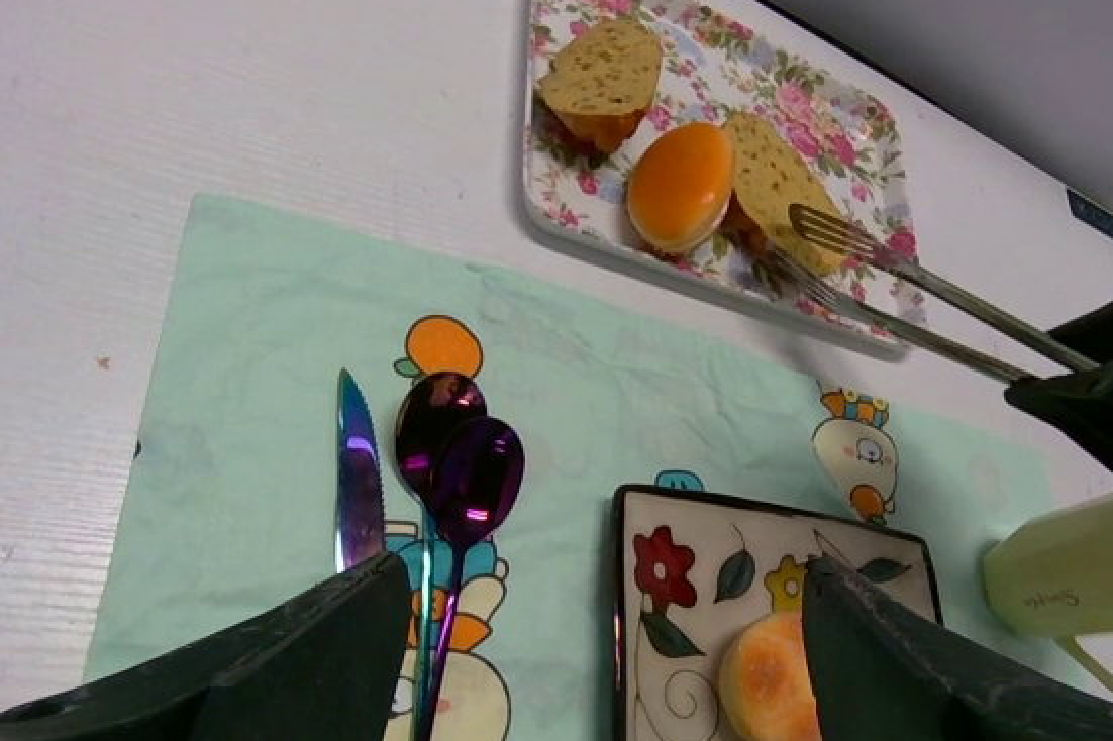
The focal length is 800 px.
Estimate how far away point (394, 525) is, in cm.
32.4
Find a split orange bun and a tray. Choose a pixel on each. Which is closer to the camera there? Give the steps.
Split orange bun: pixel (679, 184), depth ≈ 40.9 cm
Tray: pixel (720, 71), depth ≈ 52.1 cm
Depths: 40.9 < 52.1
Answer: split orange bun
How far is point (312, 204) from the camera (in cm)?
34.8
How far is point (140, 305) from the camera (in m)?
0.299
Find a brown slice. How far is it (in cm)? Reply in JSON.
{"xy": [598, 83], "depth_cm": 41.5}
